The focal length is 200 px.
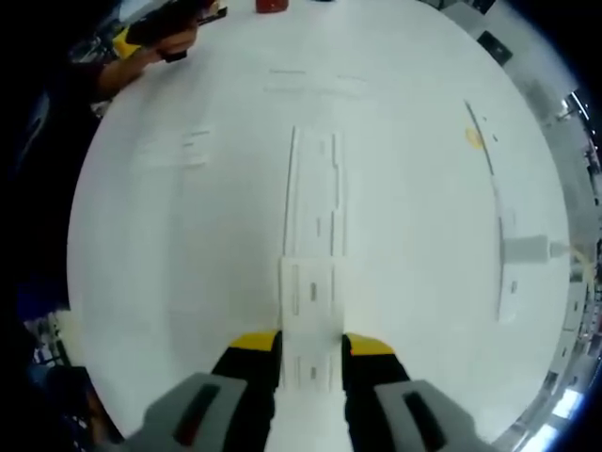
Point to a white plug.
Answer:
(530, 250)

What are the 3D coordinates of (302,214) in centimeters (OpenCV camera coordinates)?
(-0.4, -1.8, 13.2)

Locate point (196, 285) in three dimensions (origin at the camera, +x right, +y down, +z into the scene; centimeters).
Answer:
(-8.2, 3.3, 12.4)

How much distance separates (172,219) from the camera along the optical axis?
0.419 feet

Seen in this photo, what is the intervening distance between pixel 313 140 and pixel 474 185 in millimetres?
166

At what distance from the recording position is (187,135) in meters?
0.135

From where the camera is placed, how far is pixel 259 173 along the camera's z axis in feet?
0.438

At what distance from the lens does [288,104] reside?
141mm

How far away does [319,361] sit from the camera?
0.123 meters

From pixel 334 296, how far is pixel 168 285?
12.5cm

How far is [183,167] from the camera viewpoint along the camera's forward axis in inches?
5.20

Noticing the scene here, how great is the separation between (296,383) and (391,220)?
5.52 inches

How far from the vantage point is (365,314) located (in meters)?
0.128

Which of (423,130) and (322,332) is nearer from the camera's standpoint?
(322,332)

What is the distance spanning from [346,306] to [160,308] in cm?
14.6

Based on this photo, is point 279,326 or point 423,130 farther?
point 423,130

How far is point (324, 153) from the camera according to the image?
136 millimetres
